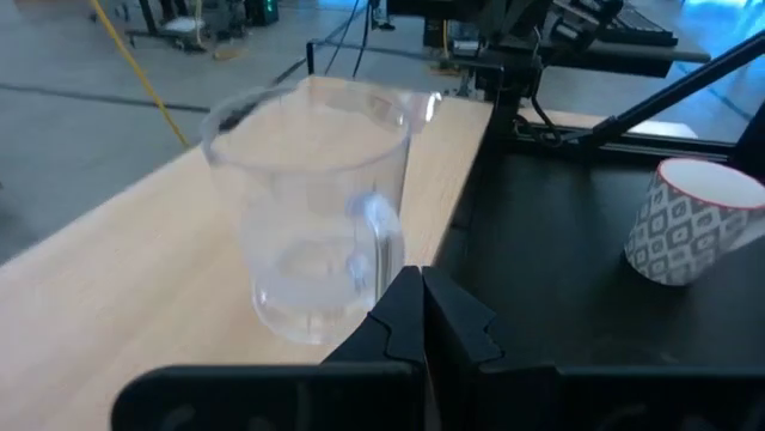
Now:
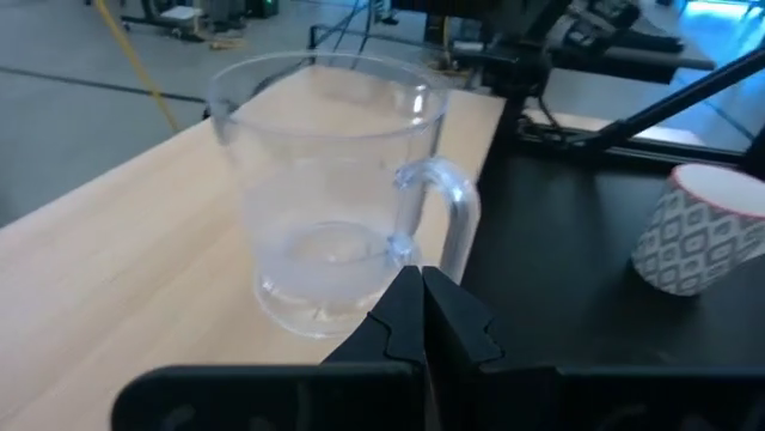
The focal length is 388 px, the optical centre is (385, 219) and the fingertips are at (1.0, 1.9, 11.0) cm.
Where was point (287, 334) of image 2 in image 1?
[283, 341]
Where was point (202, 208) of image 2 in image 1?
[211, 222]
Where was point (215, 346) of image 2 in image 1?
[217, 353]
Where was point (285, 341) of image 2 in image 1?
[282, 347]
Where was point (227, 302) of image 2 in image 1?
[230, 312]
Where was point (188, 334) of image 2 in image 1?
[192, 345]
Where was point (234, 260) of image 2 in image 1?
[237, 272]
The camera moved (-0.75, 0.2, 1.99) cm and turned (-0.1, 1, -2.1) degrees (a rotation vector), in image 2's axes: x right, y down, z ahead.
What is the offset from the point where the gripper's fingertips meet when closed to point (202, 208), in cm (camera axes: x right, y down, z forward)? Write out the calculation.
Match in image 1: (211, 222)
Lens distortion: small
Without the rotation = (211, 222) rotated by (0.1, -1, 2.1) degrees = (203, 215)
Shift in y = 215 - 208 = 7 px, too small to triangulate
Estimated depth ≈ 20.3 cm
Right of the camera = (x - centre x) · depth / focal length = (202 - 385) · 20.3 / 388 = -9.6 cm
Down from the camera = (y - centre y) · depth / focal length = (208 - 219) · 20.3 / 388 = -0.6 cm
From the fingertips = (right, down, depth) - fingertips = (-9.6, -0.6, 20.3) - (1.0, 1.9, 11.0) = (-10.6, -2.5, 9.3) cm
Between the fingers? no
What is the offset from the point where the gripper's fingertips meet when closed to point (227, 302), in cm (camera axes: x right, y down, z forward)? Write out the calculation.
Match in image 1: (230, 312)
Lens distortion: small
Without the rotation = (230, 312) rotated by (0.1, -1, 2.1) degrees = (219, 306)
Shift in x = 219 - 227 = -8 px, too small to triangulate
Estimated depth ≈ 15.9 cm
Right of the camera = (x - centre x) · depth / focal length = (227 - 385) · 15.9 / 388 = -6.5 cm
Down from the camera = (y - centre y) · depth / focal length = (302 - 219) · 15.9 / 388 = 3.4 cm
From the fingertips = (right, down, depth) - fingertips = (-6.5, 3.4, 15.9) - (1.0, 1.9, 11.0) = (-7.5, 1.5, 4.9) cm
Between the fingers? no
